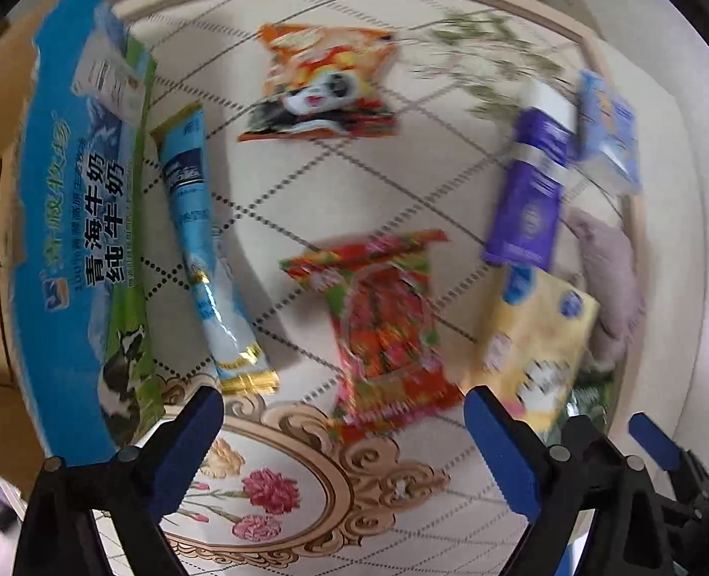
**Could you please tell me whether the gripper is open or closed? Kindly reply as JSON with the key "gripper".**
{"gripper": "open"}

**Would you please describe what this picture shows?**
A gripper with dark fingers is positioned above a patterned tabletop holding several colourful snack packets, a blue milk carton, a purple tube and other small items.

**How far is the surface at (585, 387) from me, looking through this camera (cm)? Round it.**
Approximately 17 cm.

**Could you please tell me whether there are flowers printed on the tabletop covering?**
Yes, there are pink flowers printed on it.

